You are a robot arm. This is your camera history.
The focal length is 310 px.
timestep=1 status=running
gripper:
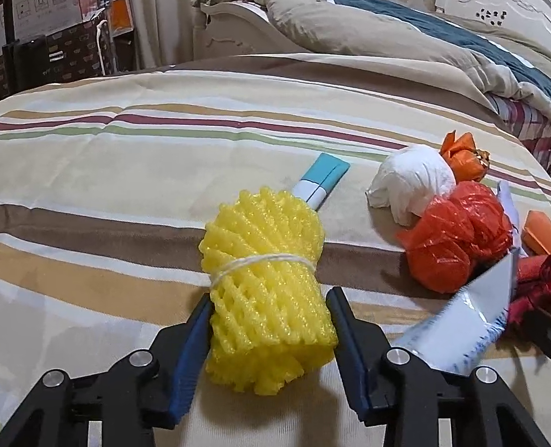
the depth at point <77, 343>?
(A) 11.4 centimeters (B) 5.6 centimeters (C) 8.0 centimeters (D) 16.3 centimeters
A

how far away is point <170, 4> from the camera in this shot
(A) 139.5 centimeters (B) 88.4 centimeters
A

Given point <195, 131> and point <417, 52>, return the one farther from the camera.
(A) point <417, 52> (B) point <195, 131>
A

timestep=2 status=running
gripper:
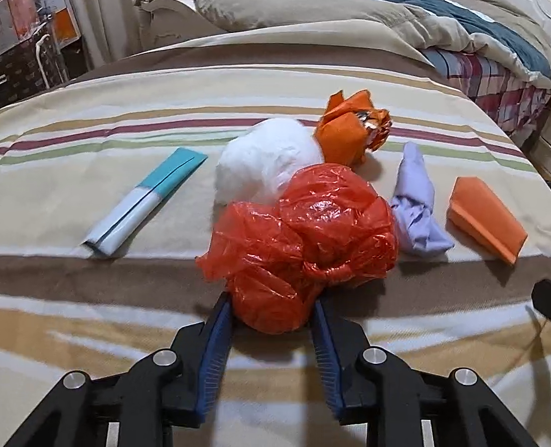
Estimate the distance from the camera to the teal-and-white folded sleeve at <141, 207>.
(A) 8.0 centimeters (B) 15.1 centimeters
B

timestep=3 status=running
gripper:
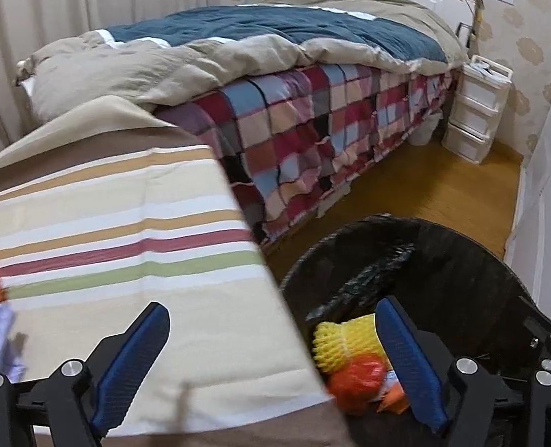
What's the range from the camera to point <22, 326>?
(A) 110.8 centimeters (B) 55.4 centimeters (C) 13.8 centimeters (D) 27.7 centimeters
C

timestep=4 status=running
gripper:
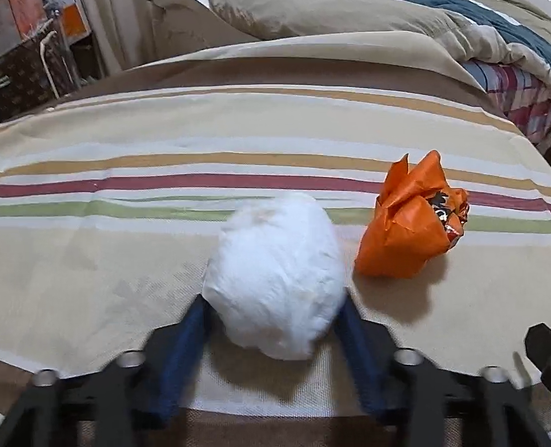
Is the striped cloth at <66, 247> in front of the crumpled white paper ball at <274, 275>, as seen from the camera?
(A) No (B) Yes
A

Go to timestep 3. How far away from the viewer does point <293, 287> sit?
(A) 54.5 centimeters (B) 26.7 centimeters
B

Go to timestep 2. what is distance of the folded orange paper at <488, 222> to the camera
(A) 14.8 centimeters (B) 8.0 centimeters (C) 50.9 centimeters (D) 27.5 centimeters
A

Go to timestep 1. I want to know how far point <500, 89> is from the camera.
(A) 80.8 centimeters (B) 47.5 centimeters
B

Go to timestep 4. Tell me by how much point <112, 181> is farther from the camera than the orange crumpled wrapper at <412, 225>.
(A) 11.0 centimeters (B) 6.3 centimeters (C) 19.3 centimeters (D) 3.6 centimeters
B

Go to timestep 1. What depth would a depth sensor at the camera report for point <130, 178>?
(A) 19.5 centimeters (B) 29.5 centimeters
A

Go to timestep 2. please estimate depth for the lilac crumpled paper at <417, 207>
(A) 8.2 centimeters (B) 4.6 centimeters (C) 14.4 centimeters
C

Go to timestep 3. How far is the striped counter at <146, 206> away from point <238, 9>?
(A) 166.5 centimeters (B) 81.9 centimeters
A

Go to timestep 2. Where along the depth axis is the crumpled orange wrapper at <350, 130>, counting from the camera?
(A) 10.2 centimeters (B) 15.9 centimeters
B

